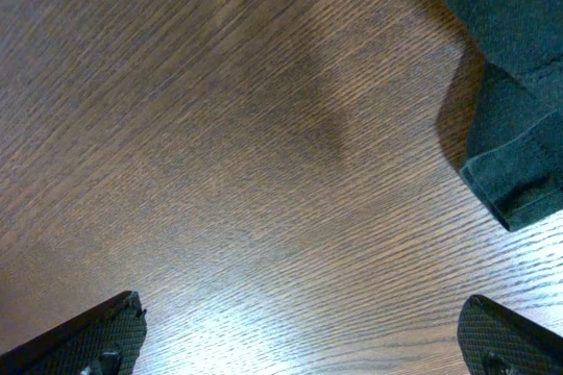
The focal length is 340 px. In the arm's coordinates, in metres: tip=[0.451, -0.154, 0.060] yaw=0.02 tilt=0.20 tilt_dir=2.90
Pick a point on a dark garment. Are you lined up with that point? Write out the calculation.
Dark garment: pixel (553, 140)
Going straight down, the gripper lands at: (329, 211)
Offset right in the image: about 0.081 m
Offset up in the image: about 0.038 m
Image right, in the arm's axes = (cos(yaw), sin(yaw)) = (cos(0.02), sin(0.02)) = (1.000, 0.020)
Image up, in the arm's axes = (-sin(yaw), cos(yaw)) = (-0.020, 1.000)
Move = offset right * image right + offset up * image up = 0.081 * (1.000, 0.020) + 0.038 * (-0.020, 1.000) = (0.080, 0.040) m
Target = tip + move = (0.451, -0.154) + (0.080, 0.040) = (0.531, -0.114) m
Length of the move = sqrt(0.080^2 + 0.040^2) = 0.089 m
Lined up (within 0.02 m)? 0.089 >= 0.02, so no
